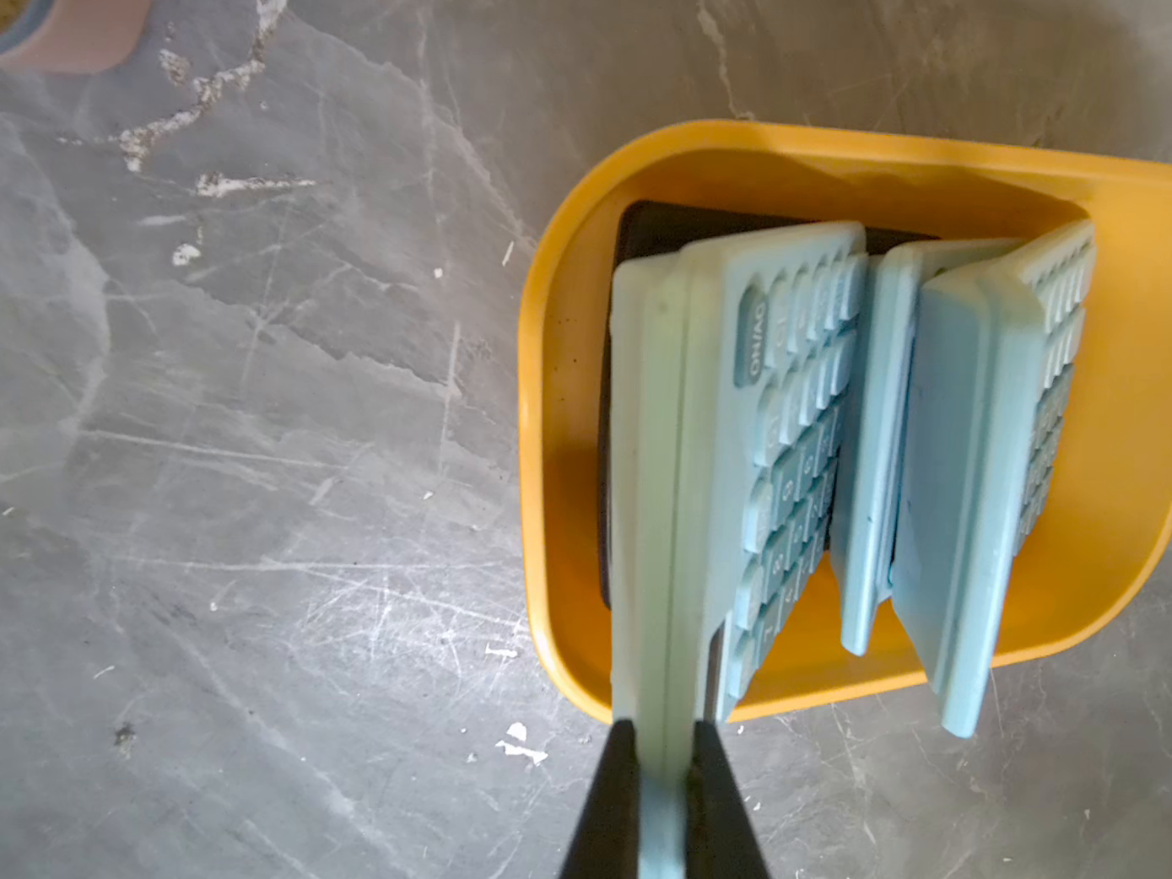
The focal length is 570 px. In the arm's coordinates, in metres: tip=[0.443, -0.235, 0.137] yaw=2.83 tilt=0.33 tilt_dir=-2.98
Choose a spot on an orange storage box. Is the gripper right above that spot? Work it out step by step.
Orange storage box: at (735, 160)
Going straight down, the gripper lands at: (552, 465)
Error right in the image ≈ 0.042 m
Error up in the image ≈ 0.093 m
Image right, in the arm's axes = (cos(yaw), sin(yaw)) = (cos(2.83), sin(2.83)) = (-0.952, 0.307)
Image up, in the arm's axes = (-sin(yaw), cos(yaw)) = (-0.307, -0.952)
Move = error right * image right + error up * image up = 0.042 * (-0.952, 0.307) + 0.093 * (-0.307, -0.952) = (-0.069, -0.076) m
Goal = tip + move = (0.443, -0.235) + (-0.069, -0.076) = (0.374, -0.311) m
Distance to move = sqrt((-0.069)^2 + (-0.076)^2) = 0.103 m
Lined up (within 0.02 m)? 0.103 >= 0.02, so no
